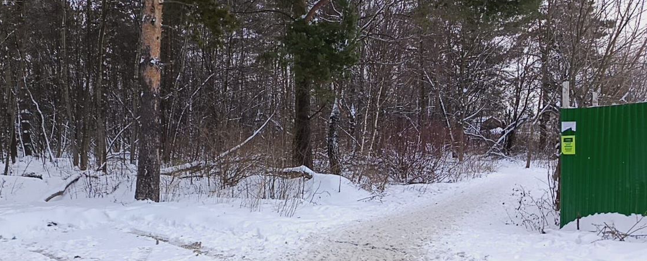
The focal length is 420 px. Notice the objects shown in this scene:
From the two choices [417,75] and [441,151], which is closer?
[441,151]

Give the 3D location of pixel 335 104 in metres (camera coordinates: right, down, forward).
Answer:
(0.40, -0.87, 14.13)

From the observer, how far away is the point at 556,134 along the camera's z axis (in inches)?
349

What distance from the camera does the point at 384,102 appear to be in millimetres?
17674

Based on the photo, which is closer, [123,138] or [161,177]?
[161,177]

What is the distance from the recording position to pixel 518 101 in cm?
2924

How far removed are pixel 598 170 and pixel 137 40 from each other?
17728mm

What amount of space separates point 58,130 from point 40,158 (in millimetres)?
2729

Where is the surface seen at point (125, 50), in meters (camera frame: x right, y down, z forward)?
(-9.34, -3.77, 19.65)

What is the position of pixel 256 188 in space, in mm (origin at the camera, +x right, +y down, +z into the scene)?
(-1472, 1270, 9176)

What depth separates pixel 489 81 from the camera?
27.5 meters

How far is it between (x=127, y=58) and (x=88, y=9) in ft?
17.0

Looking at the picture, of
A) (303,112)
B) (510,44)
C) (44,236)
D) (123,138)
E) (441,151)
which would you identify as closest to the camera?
(44,236)

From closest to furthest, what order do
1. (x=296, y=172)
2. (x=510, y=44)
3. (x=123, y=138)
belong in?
(x=296, y=172) < (x=123, y=138) < (x=510, y=44)

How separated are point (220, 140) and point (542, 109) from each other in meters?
20.5

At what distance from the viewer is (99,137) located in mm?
16320

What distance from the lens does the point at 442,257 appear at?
5.04 m

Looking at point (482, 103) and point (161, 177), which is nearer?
point (161, 177)

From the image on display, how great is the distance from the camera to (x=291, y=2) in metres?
11.6

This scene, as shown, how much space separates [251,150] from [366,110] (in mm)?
5898

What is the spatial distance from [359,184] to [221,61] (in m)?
10.1

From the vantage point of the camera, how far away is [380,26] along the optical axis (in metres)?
16.4

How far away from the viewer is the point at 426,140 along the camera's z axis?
1495 cm
